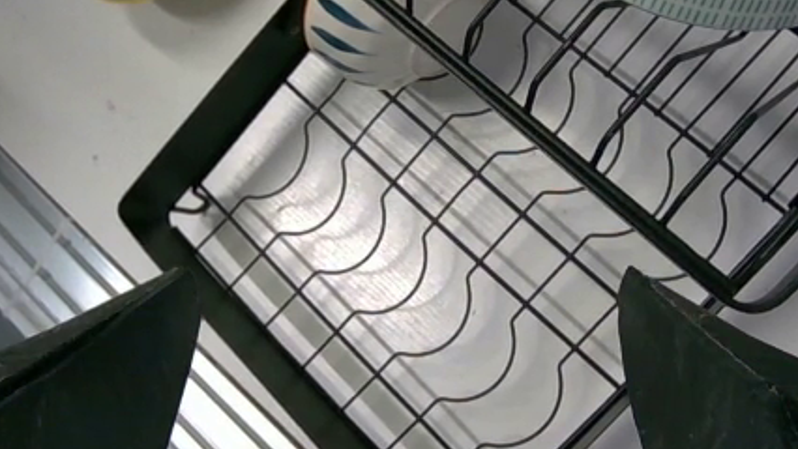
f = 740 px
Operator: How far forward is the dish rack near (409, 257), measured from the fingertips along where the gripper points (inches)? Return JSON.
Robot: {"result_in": 6.8}
